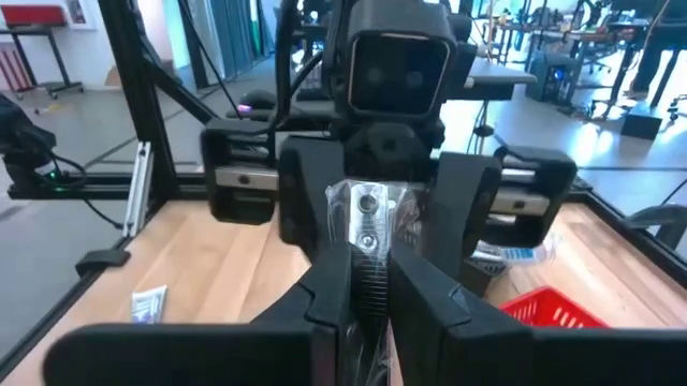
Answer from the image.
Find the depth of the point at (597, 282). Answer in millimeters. 425 millimeters
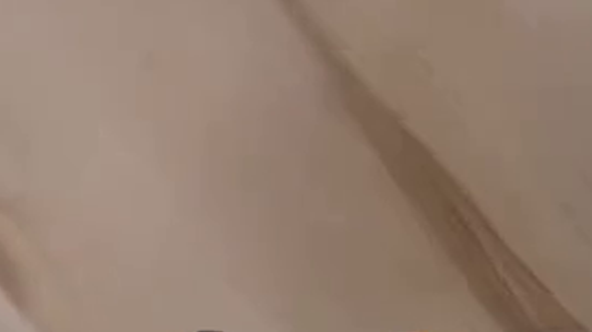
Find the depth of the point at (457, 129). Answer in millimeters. 144 millimeters
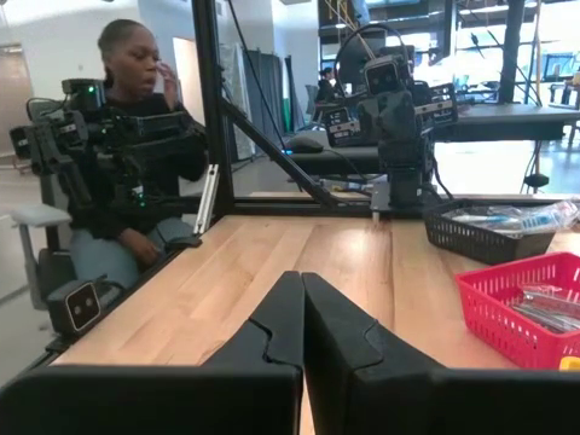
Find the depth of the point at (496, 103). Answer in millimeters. 1350 millimeters
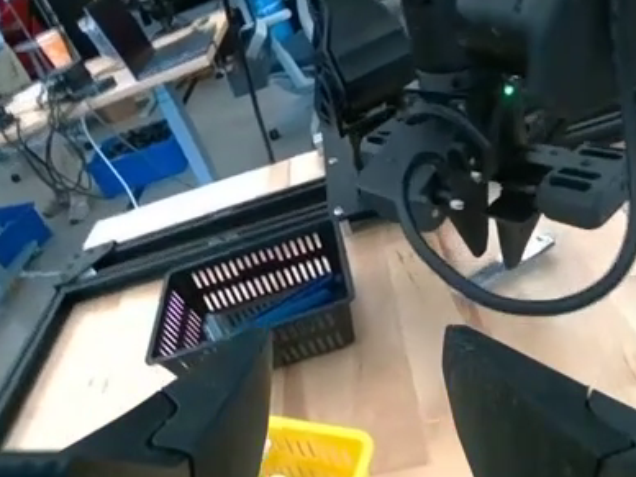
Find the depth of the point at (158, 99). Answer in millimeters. 2036 millimeters
